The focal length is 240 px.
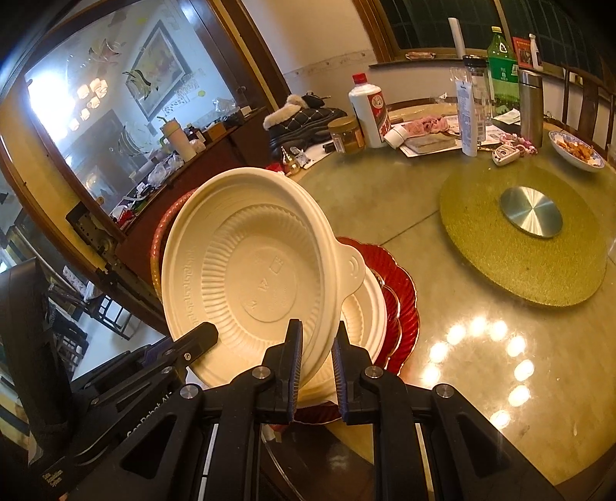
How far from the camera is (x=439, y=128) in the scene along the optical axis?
442mm

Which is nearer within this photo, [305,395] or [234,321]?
[305,395]

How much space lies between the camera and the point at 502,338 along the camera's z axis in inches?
7.78

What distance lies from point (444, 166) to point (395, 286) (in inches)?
13.00

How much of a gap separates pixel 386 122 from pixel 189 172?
1020mm

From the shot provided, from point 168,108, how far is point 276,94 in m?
0.820

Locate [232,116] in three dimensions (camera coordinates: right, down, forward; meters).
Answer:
(-0.495, -0.896, 1.164)

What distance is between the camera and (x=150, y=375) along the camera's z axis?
96mm

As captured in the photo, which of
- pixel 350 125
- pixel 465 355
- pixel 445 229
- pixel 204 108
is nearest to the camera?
pixel 465 355

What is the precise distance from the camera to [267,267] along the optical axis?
0.562ft

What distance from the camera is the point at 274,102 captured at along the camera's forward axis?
1424 mm

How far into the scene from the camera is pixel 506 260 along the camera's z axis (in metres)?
0.230

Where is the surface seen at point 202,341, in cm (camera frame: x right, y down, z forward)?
(-7.9, 5.3, 14.8)

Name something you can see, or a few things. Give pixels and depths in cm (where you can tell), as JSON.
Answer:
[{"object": "red plate", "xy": [400, 308], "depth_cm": 20.6}, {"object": "round gold mat", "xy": [520, 235]}]

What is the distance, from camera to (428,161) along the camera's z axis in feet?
1.383

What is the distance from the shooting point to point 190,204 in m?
0.150

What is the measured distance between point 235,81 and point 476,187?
1.678 meters

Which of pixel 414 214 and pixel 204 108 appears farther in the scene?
pixel 204 108
